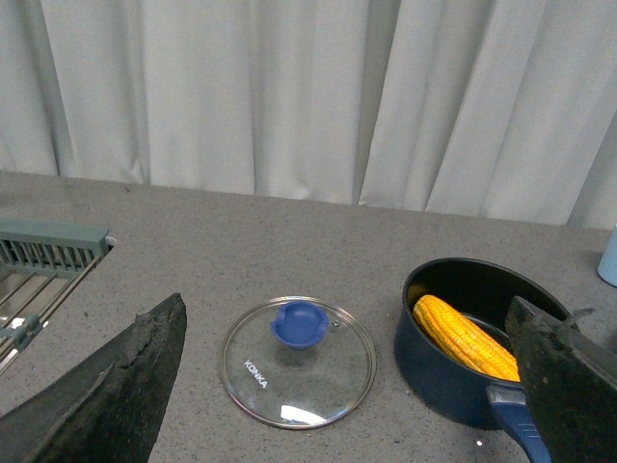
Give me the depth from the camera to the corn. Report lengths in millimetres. 387 millimeters
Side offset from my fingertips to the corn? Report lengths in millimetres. Right by 137 millimeters
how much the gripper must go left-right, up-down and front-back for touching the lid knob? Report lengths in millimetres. Left by 17 millimeters; down by 216 millimeters; forward by 229 millimeters
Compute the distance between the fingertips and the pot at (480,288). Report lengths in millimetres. 414 millimeters
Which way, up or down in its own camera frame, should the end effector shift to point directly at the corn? Down
